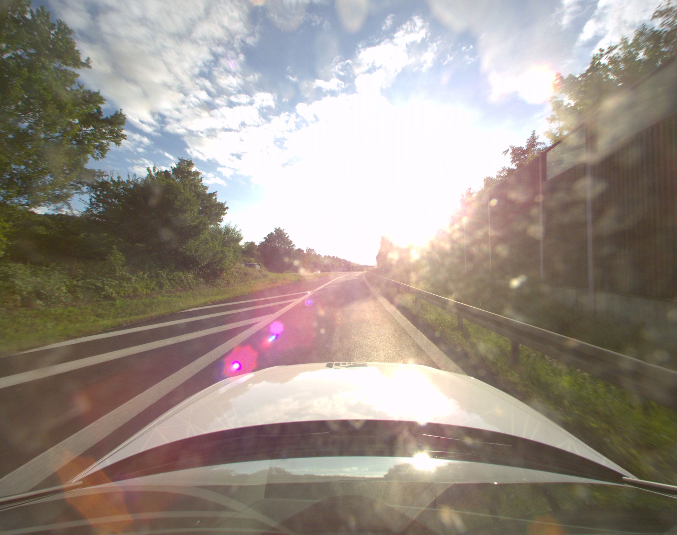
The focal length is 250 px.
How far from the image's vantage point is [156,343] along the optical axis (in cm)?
514

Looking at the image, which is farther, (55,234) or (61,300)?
(55,234)

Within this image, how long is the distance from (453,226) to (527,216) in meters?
10.3

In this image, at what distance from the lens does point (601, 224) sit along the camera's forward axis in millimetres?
5716

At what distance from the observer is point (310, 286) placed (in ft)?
64.3

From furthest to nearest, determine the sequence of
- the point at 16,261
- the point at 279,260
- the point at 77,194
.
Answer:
1. the point at 279,260
2. the point at 77,194
3. the point at 16,261

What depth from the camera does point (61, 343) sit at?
514 cm

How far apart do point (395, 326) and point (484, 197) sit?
31.8 feet

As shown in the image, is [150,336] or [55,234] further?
[55,234]

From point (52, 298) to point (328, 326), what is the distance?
927 centimetres

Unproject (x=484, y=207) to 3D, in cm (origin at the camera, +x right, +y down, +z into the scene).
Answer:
(703, -288, 1259)

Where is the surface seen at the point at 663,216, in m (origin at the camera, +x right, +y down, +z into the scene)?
(5.61, -0.85, 4.44)

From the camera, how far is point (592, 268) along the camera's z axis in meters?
5.99

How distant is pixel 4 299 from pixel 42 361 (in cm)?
542

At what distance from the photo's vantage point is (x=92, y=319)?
8.14 metres

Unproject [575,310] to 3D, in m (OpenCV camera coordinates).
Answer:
(5.59, 1.05, 6.11)

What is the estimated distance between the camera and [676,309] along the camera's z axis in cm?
419

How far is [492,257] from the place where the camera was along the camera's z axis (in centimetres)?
1180

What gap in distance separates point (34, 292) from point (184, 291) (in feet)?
21.5

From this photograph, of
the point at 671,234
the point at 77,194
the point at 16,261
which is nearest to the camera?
the point at 671,234

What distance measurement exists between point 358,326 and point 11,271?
10.5m

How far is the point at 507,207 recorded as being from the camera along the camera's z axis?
10.3m

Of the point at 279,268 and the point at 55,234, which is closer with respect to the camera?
the point at 55,234
